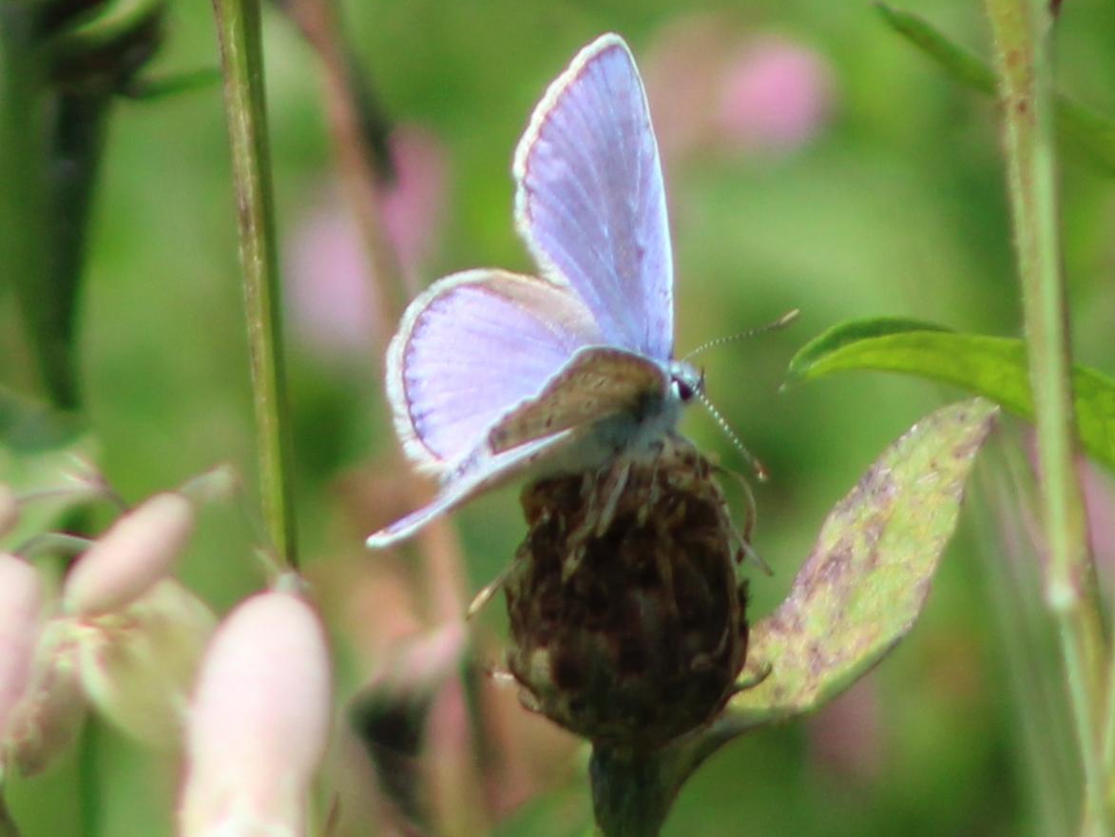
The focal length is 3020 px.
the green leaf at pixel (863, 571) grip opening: 0.3 in
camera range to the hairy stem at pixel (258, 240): 6.1 in
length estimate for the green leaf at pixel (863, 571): 0.9 in
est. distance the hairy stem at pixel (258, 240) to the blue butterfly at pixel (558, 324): 1.0 in
